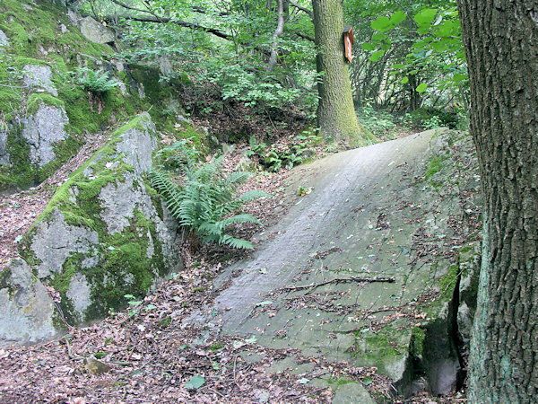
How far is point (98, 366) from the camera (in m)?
3.316
